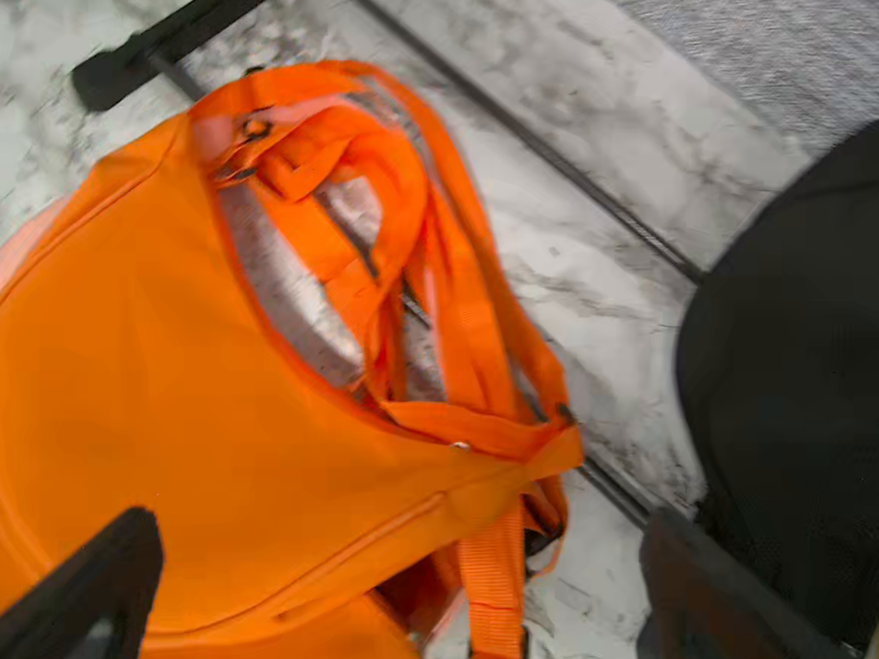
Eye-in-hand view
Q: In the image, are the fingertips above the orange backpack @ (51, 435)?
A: no
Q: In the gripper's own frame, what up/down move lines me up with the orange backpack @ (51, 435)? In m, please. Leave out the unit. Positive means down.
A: 0.102
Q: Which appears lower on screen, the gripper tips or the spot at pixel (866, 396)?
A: the gripper tips
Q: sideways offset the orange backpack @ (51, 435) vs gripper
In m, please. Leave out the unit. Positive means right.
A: -0.182
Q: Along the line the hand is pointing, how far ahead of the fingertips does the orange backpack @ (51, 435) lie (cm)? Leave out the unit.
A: 12.7
